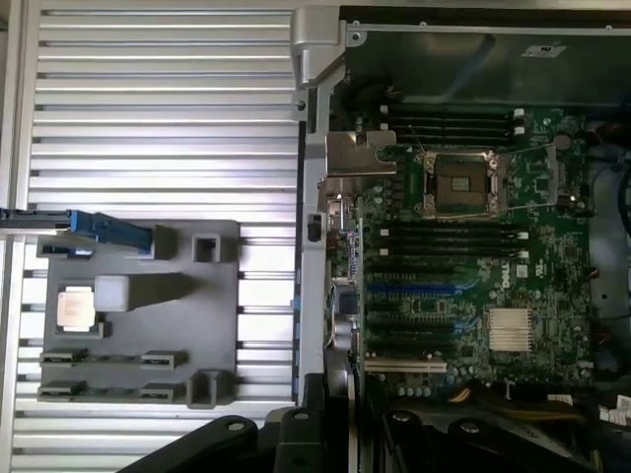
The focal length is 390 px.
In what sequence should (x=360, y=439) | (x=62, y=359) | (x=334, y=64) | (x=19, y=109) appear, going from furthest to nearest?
(x=19, y=109) > (x=62, y=359) > (x=334, y=64) > (x=360, y=439)

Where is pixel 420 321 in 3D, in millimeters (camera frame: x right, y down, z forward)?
(113, 87, 416)

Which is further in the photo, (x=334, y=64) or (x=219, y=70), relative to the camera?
(x=219, y=70)

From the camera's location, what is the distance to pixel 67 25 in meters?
0.475

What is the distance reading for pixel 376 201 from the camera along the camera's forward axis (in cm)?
41.8

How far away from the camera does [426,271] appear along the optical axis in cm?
41.9

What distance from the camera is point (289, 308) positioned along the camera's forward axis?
44.0 cm

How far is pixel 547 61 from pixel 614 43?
49mm

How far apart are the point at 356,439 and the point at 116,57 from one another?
52.4cm

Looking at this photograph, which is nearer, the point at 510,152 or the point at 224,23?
the point at 510,152

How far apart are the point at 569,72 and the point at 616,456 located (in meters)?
0.357

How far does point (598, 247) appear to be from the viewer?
431 mm

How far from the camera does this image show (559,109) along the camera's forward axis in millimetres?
429

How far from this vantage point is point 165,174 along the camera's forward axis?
1.506ft

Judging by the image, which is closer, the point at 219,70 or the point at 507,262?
the point at 507,262

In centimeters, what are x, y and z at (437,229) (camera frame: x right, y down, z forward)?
(13.3, -1.3, 42.1)

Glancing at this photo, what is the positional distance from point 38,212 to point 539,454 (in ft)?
1.132

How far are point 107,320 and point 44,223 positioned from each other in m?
0.177

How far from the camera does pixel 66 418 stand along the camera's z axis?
438mm

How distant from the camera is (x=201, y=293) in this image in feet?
1.433

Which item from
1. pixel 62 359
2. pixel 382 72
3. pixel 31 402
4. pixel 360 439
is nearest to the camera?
pixel 360 439

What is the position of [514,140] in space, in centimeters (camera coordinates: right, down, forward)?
(21.9, -11.0, 42.2)

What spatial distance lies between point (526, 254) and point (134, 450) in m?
0.480
